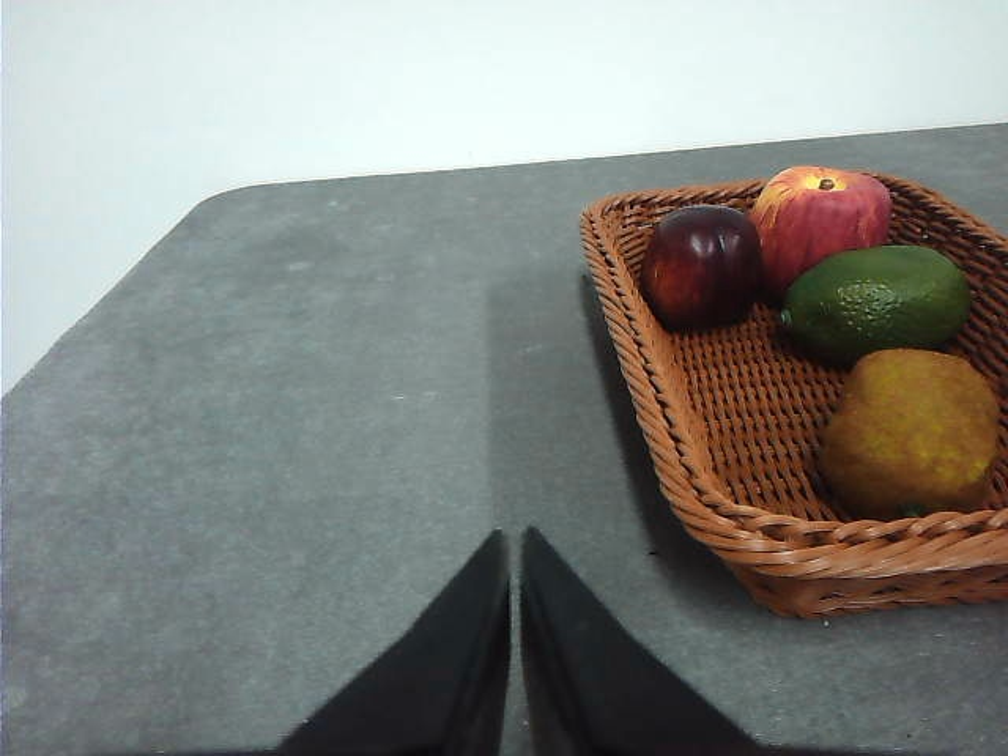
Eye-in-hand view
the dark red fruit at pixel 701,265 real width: 2.4 inches
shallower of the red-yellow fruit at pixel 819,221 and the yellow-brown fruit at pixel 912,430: the yellow-brown fruit
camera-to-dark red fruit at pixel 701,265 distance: 13.9 inches
